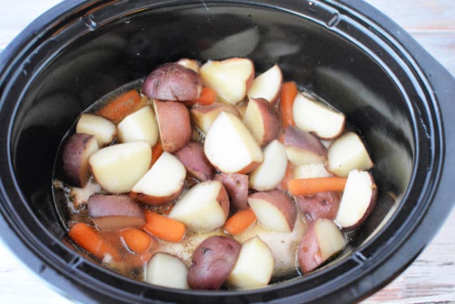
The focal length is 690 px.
the potato skin near x=173, y=83 length estimate = 1.8 in
estimated width of the orange carrot piece near x=316, y=185 = 0.5 in
the potato skin near x=173, y=83–the red potato near x=121, y=165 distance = 3.1 in
